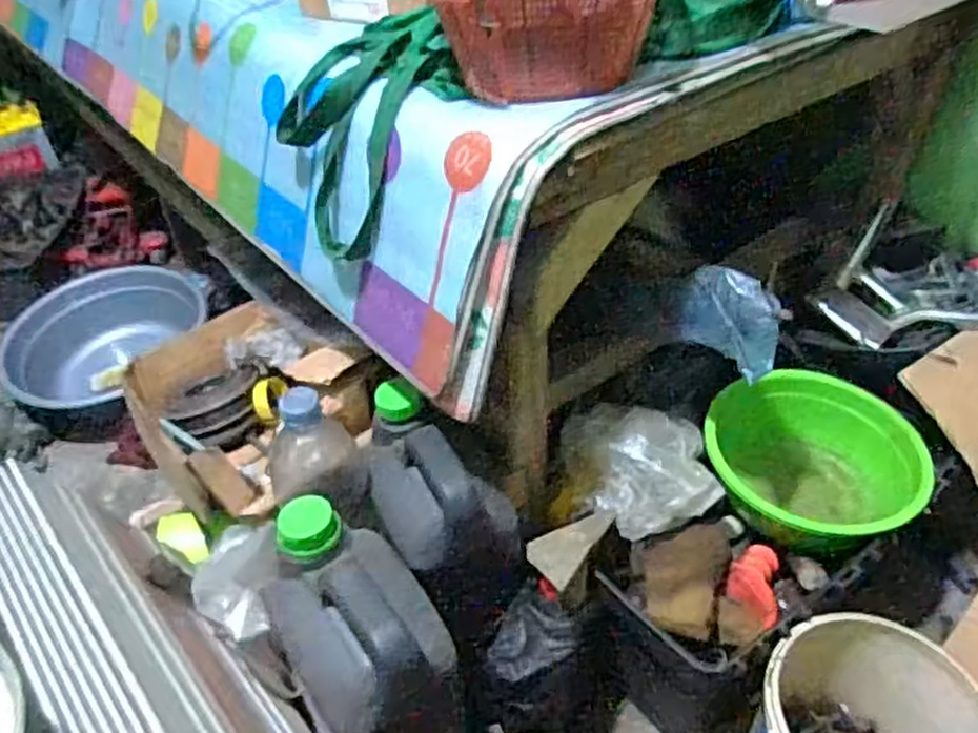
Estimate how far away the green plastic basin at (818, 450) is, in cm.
84.0
